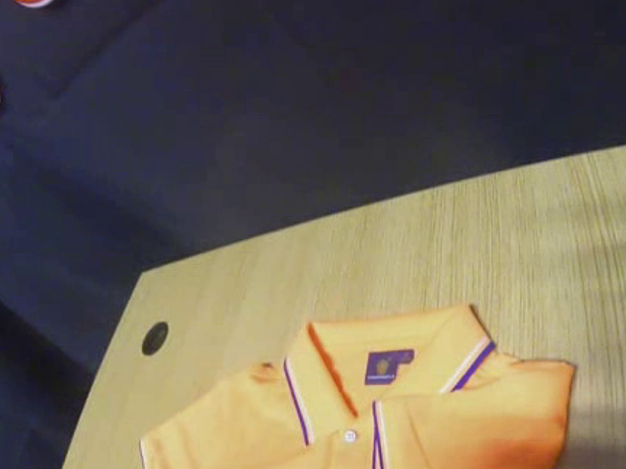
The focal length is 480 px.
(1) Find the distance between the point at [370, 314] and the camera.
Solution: Roughly 37.9 cm.
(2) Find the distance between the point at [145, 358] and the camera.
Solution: Roughly 54.5 cm.
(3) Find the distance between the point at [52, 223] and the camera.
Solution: Roughly 66.9 cm.
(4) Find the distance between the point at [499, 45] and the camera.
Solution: Roughly 29.0 cm.
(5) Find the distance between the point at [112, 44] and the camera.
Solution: Roughly 35.0 cm.
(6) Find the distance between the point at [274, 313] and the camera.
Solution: Roughly 45.5 cm.
